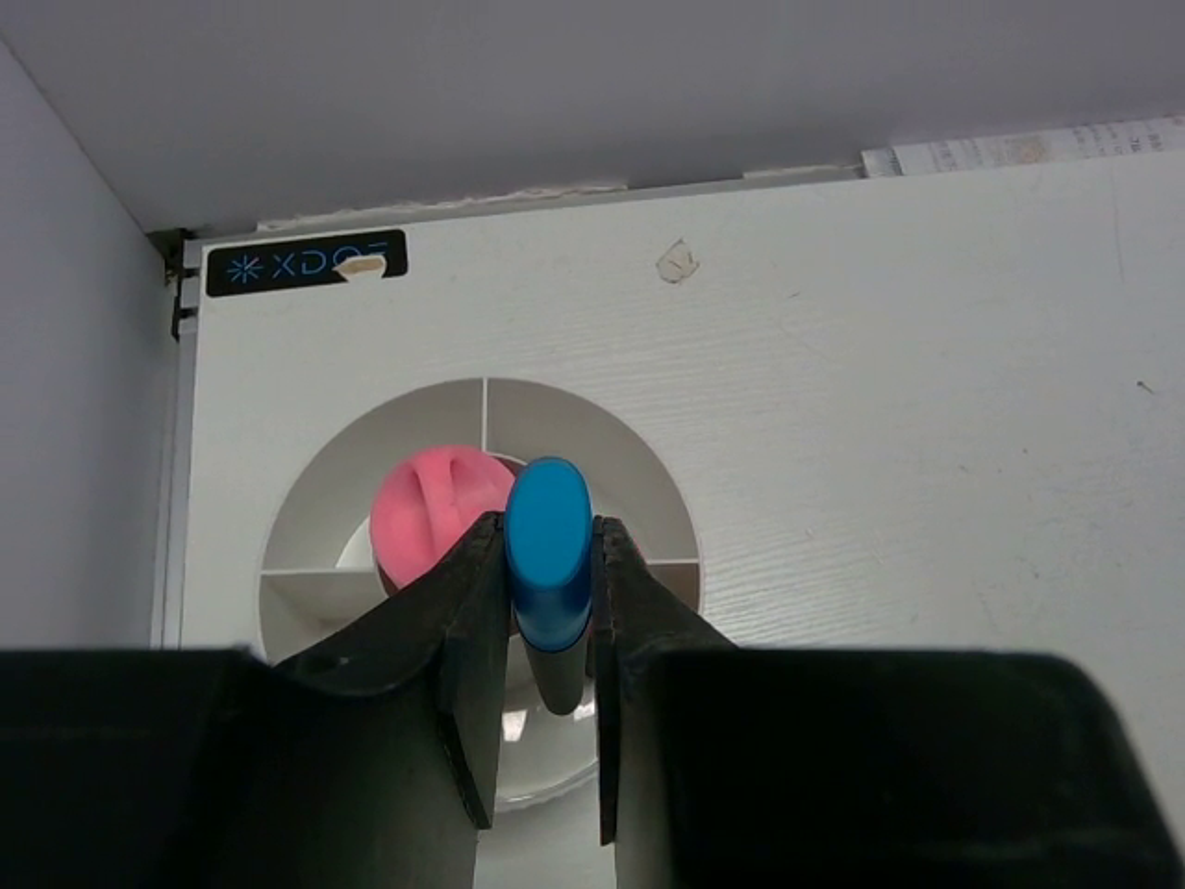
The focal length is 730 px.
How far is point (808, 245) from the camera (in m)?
0.433
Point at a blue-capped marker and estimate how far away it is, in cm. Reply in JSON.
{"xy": [550, 538], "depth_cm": 12.9}
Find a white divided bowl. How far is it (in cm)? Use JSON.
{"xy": [630, 454], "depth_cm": 27.5}
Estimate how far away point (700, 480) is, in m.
0.364
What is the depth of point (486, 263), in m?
0.417
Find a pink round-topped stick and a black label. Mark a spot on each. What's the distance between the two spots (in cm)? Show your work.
Pink round-topped stick: at (439, 510), depth ≈ 18.2 cm
Black label: at (306, 265), depth ≈ 41.2 cm
Offset across the image ≈ 17.0 cm
Depth offset = 41.2 - 18.2 = 23.0 cm
Distance = √(offset across the image² + depth offset²) = √(17.0² + 23.0²) = 28.6 cm
